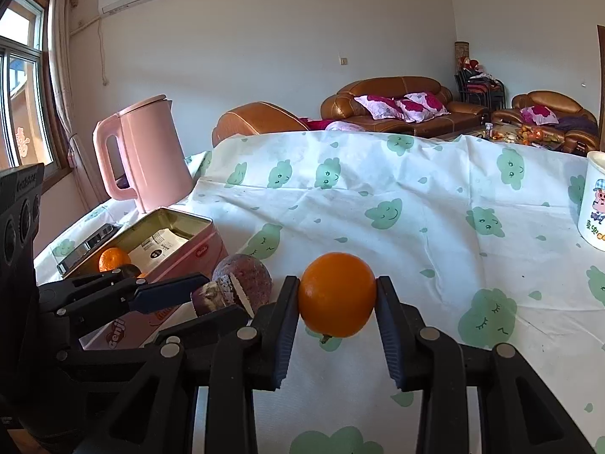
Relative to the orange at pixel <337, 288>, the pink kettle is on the left in the image.
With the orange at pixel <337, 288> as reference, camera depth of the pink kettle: farther.
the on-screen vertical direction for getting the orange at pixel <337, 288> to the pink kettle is up
